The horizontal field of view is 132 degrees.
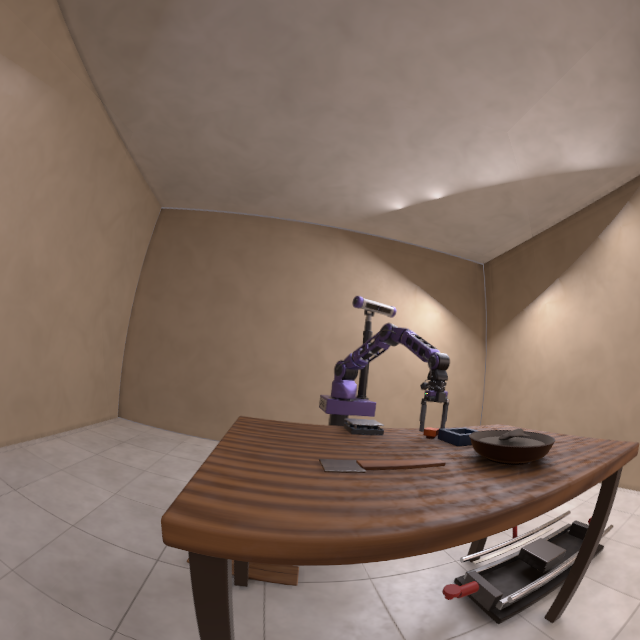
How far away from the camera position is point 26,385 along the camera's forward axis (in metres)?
1.27

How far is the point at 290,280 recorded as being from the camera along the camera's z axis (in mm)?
3510

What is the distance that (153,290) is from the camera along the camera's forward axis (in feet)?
10.50

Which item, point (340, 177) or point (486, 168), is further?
point (340, 177)

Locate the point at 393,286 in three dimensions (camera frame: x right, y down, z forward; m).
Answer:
(1.016, -0.463, 3.724)

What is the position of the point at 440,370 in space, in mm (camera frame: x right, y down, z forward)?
(430, 180, 916)

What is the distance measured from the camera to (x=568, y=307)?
90.39 inches

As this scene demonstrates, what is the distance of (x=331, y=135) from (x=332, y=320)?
2.17m

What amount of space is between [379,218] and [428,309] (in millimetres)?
1453

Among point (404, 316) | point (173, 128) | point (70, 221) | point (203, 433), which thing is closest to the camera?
point (70, 221)

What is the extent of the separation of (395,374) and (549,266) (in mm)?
2528

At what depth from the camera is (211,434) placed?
3022 millimetres

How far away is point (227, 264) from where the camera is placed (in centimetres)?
341.8

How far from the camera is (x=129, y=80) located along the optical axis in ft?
4.17

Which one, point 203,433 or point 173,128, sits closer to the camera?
point 173,128

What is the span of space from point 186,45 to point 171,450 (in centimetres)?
350.5

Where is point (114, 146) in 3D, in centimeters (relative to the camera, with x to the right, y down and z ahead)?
(-209.9, -177.2, 188.3)

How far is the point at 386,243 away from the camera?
150.73 inches

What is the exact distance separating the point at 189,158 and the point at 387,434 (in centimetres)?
308.3

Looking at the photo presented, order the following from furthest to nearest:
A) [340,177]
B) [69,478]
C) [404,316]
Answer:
1. [404,316]
2. [340,177]
3. [69,478]

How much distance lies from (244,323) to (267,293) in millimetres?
475

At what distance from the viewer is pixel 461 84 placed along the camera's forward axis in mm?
1283

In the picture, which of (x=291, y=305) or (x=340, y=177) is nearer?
(x=340, y=177)
